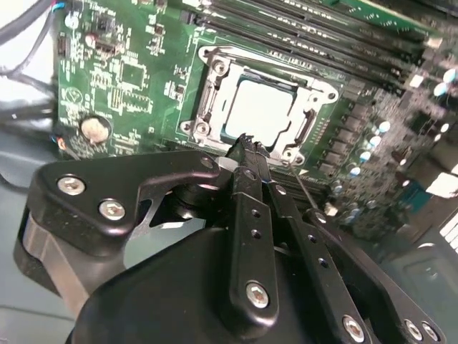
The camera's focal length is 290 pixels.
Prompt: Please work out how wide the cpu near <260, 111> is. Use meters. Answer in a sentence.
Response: The breadth of the cpu near <260, 111> is about 0.043 meters.

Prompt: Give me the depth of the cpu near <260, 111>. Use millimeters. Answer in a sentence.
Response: In this image, the depth of the cpu near <260, 111> is roughly 202 millimeters.

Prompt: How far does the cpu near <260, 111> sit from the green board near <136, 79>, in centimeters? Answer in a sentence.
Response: From the green board near <136, 79> to the cpu near <260, 111> it is 9.1 centimeters.

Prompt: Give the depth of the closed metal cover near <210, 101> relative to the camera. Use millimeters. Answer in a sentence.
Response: The estimated depth of the closed metal cover near <210, 101> from the camera is 202 millimeters.

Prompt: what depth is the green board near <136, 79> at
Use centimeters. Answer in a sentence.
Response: Relative to the camera, the green board near <136, 79> sits at a depth of 20.0 centimeters.

